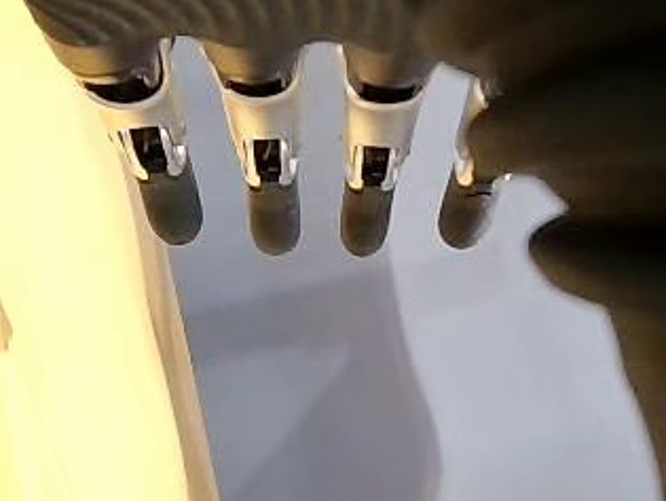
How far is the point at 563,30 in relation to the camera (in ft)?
0.182

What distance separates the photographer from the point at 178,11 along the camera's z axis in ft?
0.267

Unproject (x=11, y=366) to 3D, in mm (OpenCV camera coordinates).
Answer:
(-82, 29, 155)

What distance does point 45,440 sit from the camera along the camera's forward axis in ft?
0.547

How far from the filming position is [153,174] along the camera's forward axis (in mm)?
135

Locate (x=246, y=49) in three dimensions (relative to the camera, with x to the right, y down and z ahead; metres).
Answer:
(-0.012, -0.027, 0.091)

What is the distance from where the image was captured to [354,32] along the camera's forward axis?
0.087 m

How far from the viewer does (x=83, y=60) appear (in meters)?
0.092

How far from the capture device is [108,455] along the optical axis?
9.03 inches

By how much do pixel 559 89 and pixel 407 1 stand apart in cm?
1.9

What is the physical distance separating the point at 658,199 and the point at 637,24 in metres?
0.013

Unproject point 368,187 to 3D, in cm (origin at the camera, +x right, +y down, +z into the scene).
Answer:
(0.8, -1.4, 15.2)

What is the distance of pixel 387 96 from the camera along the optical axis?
4.63 inches

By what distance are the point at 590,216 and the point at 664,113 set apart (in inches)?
0.47

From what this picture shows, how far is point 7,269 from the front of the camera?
0.560ft

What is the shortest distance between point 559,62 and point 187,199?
0.102 meters
